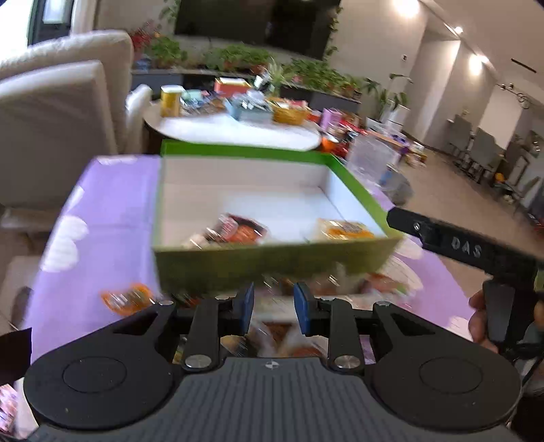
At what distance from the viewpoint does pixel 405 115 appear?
2.783m

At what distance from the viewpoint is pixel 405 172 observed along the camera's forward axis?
2.303 m

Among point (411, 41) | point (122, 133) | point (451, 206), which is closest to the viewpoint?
point (122, 133)

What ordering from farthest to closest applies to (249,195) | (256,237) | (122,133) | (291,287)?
(122,133) > (249,195) > (256,237) > (291,287)

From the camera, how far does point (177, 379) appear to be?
0.053 metres

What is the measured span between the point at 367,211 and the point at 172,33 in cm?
241.1

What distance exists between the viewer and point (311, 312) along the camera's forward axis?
0.100m

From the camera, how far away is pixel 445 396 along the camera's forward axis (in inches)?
1.55

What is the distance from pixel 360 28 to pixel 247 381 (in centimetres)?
324.3

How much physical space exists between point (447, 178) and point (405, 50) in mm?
1825

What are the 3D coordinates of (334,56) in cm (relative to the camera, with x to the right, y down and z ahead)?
(67.8, -190.5, 229.7)

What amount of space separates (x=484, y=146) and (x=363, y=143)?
3623mm

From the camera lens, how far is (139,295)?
20.4 cm

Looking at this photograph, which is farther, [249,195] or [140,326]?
[249,195]

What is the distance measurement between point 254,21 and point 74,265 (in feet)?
8.399

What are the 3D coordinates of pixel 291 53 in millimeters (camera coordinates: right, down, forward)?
(192, -1782, 2153)

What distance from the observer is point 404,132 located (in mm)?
3564

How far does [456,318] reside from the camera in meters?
0.277

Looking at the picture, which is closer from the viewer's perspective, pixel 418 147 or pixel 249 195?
pixel 249 195

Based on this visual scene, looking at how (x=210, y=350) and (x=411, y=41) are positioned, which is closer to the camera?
(x=210, y=350)

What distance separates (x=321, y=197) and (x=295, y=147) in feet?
1.607

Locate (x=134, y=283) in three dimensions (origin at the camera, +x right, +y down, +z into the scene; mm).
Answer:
(-138, 54, 225)

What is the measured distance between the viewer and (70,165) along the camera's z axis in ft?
1.654
